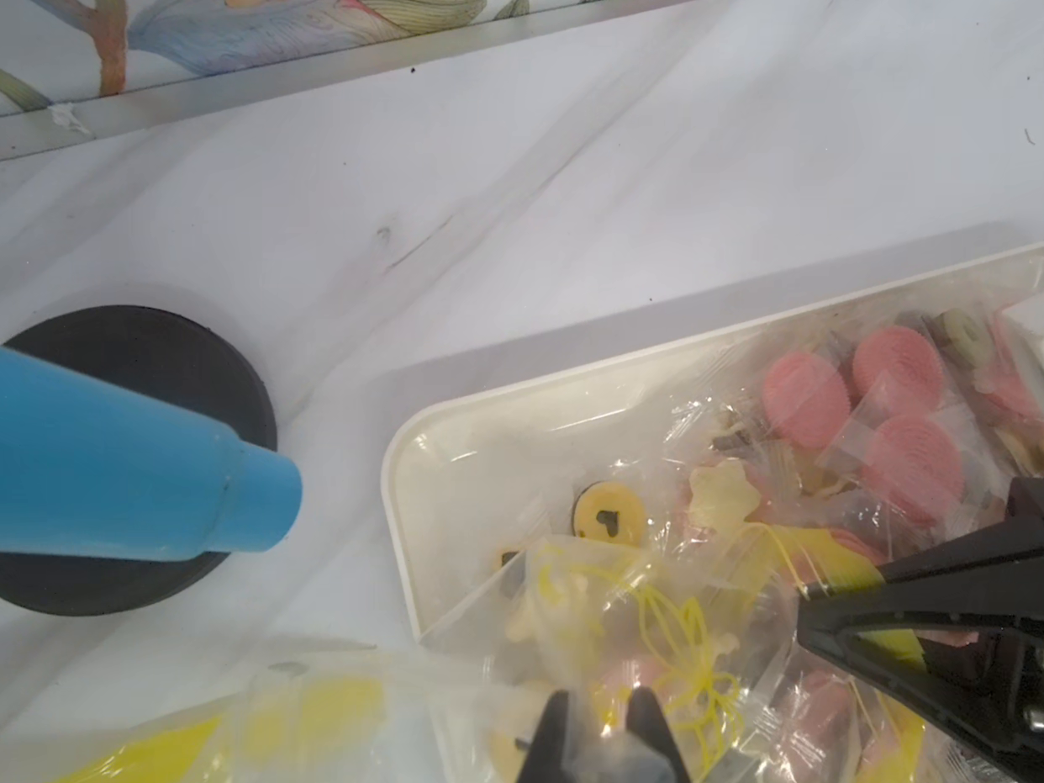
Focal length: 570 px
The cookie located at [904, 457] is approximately 0.048 m in width.
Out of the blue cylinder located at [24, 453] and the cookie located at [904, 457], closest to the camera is the blue cylinder.
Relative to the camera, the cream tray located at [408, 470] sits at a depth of 0.235 m.
